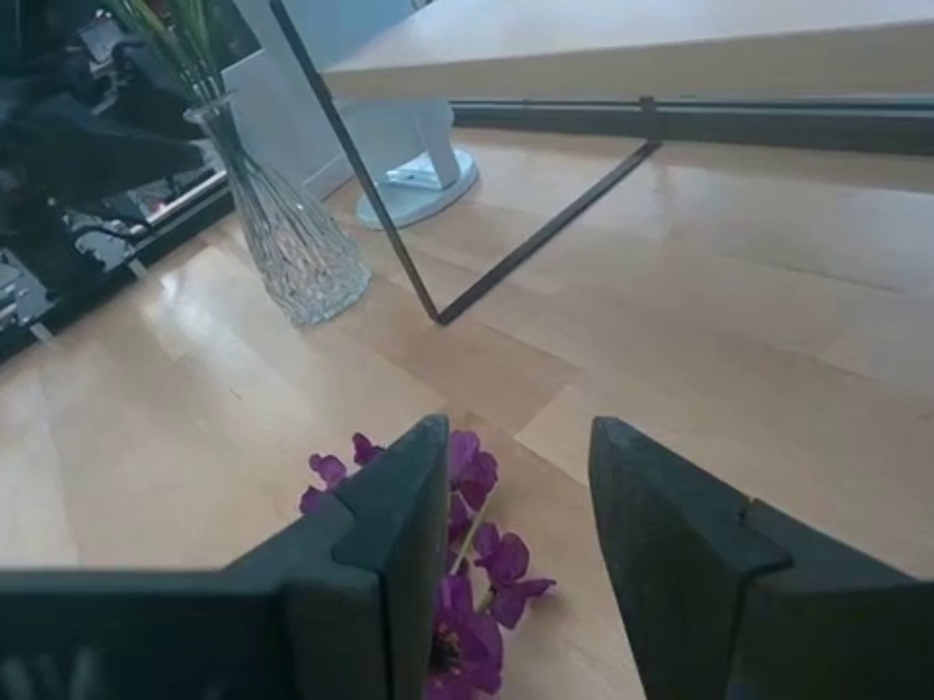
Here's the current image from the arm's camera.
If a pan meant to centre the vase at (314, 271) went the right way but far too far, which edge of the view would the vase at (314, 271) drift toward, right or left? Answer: Right.
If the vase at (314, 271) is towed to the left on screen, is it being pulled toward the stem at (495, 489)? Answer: No.
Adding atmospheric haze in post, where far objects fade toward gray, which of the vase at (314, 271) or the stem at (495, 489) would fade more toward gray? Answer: The vase.
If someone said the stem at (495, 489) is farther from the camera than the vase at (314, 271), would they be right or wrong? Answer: Wrong.
